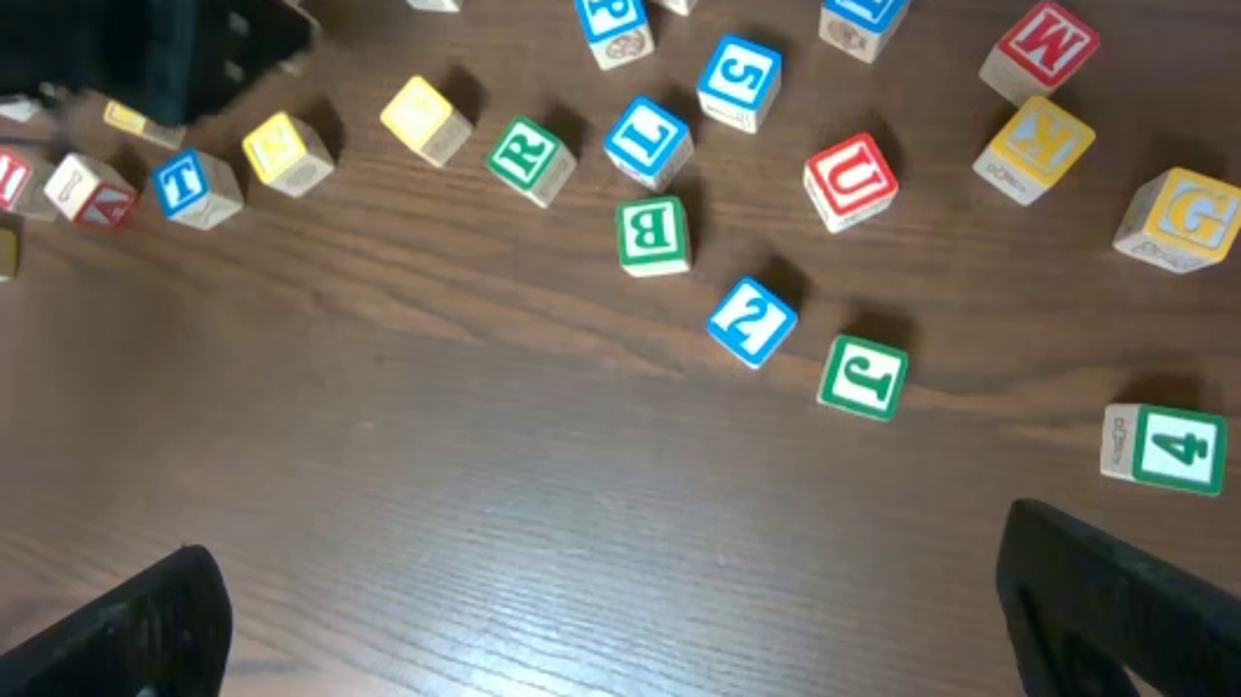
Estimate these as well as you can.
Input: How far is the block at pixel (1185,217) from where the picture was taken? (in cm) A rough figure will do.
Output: 30cm
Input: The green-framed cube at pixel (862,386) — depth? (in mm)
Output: 319mm
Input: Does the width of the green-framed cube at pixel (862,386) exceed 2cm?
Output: yes
